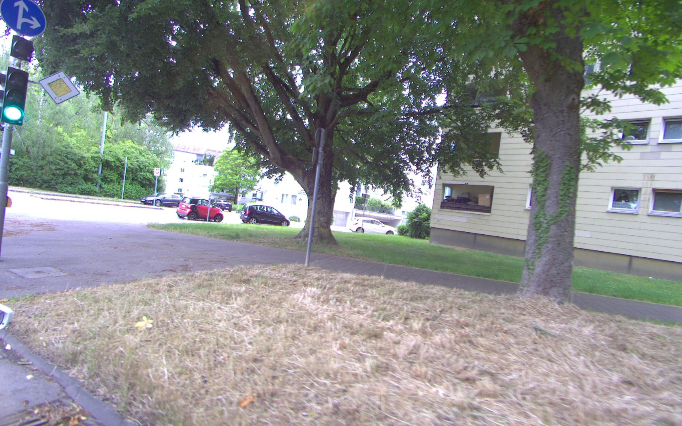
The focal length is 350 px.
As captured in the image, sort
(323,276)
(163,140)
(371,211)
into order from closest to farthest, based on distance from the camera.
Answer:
(323,276) → (163,140) → (371,211)

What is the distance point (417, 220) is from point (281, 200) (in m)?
25.9

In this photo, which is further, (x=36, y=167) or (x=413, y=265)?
(x=36, y=167)

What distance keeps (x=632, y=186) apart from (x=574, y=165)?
12009 mm

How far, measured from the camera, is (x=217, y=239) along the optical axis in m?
12.2

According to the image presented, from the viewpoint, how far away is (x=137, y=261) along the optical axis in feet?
23.2

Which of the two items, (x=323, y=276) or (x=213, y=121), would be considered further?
(x=213, y=121)

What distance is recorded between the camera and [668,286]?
1104cm

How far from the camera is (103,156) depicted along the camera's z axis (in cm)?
3403

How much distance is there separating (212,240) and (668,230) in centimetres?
1644

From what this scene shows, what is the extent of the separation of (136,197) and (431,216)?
3100cm

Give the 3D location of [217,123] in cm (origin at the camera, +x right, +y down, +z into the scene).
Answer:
(-475, -366, 1339)

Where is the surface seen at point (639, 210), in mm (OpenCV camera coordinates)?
(11529, -458, 13583)

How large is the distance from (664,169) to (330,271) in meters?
13.7

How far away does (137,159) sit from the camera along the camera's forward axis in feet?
122

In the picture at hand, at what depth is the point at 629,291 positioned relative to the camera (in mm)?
8506

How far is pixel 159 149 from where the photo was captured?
43.0 m

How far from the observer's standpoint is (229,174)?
2544 inches

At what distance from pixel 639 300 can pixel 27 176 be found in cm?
4055

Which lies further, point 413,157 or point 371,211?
point 371,211

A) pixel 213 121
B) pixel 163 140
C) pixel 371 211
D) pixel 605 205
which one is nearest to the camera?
pixel 213 121

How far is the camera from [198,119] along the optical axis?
1380 cm

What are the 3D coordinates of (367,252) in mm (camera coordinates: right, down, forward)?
(813, 946, 11562)
